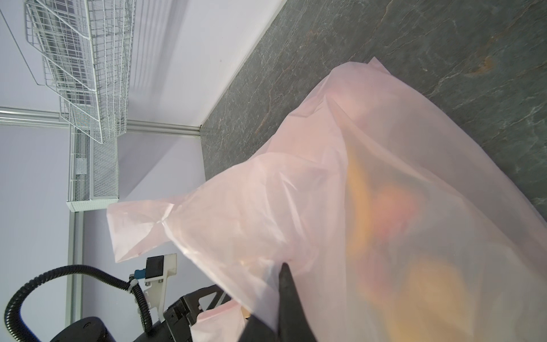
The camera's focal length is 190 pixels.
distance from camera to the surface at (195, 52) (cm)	50.7
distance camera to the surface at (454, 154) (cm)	20.0
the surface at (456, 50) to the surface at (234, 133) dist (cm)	47.2
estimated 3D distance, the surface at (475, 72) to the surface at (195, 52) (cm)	55.4
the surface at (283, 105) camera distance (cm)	39.7
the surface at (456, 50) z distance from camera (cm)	19.6
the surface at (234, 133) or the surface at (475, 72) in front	surface at (475, 72)
